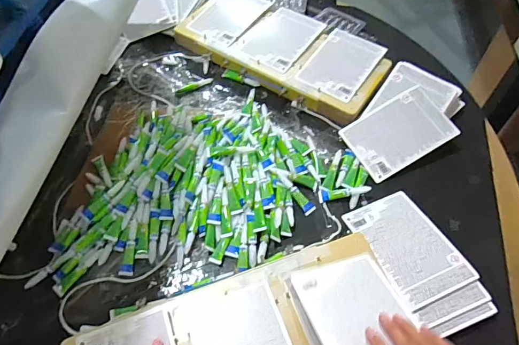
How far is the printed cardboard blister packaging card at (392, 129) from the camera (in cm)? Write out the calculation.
Opposite edges: (356, 158), (439, 108)
True span ≈ 16.7 cm
Span in the image = sqrt((439 - 356)^2 + (158 - 108)^2) = 97 px
Focal length ≈ 390 px
Depth = focal length * true span / span in the image = 390 * 16.7 / 97 = 67.1 cm
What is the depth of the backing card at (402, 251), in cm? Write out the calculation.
Opposite edges: (374, 202), (447, 294)
True span ≈ 17.5 cm
Span in the image = sqrt((447 - 374)^2 + (294 - 202)^2) = 117 px
Depth = focal length * true span / span in the image = 390 * 17.5 / 117 = 58.3 cm
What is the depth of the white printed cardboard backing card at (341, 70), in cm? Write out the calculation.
Opposite edges: (361, 37), (319, 92)
True span ≈ 13.4 cm
Span in the image = sqrt((361 - 319)^2 + (92 - 37)^2) = 69 px
Depth = focal length * true span / span in the image = 390 * 13.4 / 69 = 75.7 cm
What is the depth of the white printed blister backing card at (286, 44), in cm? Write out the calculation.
Opposite edges: (234, 47), (326, 25)
True span ≈ 19.4 cm
Span in the image = sqrt((326 - 234)^2 + (47 - 25)^2) = 95 px
Depth = focal length * true span / span in the image = 390 * 19.4 / 95 = 79.6 cm
